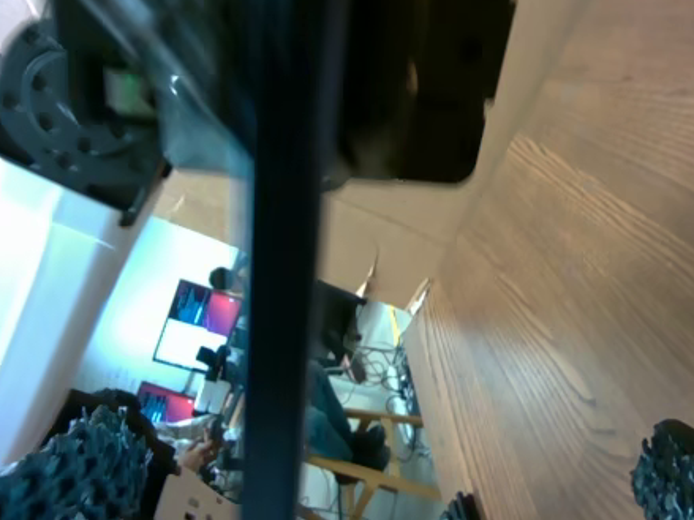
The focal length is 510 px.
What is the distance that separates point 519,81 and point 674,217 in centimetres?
44.4

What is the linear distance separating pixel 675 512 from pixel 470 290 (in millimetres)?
689

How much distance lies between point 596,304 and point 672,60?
276 mm

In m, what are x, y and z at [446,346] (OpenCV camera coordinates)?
(0.152, 0.131, 0.765)

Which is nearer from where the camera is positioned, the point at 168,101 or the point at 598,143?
the point at 168,101

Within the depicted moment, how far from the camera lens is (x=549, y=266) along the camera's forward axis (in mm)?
590

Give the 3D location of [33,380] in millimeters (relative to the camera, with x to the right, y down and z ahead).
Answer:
(-147, 57, 259)

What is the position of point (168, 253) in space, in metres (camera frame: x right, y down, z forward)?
(-1.236, -0.045, 3.744)

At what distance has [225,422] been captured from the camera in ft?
6.774

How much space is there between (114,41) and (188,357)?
10.744 ft

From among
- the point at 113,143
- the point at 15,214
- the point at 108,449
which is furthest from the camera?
the point at 15,214

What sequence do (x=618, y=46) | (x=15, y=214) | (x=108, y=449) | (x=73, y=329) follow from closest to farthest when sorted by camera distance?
1. (x=108, y=449)
2. (x=15, y=214)
3. (x=73, y=329)
4. (x=618, y=46)

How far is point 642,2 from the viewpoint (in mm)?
596

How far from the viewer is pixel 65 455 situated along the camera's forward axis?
8.1 cm

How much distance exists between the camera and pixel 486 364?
64.8 cm

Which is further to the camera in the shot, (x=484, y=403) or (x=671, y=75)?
(x=484, y=403)

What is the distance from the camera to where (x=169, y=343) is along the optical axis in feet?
10.528

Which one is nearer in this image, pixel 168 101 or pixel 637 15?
pixel 168 101

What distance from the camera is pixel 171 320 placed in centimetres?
327.8

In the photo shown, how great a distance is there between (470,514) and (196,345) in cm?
286.2

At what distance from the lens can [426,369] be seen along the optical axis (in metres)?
0.804

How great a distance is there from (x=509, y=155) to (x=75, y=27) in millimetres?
763

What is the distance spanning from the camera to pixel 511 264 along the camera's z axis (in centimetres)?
67.4
